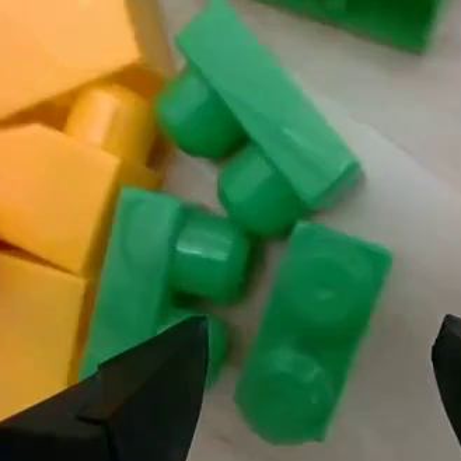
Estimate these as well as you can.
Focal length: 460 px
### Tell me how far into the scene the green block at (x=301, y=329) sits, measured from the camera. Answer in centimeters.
Approx. 13.5 centimeters.

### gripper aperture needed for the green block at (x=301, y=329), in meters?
Approx. 0.030 meters.

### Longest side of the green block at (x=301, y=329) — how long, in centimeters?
Approx. 6.6 centimeters.

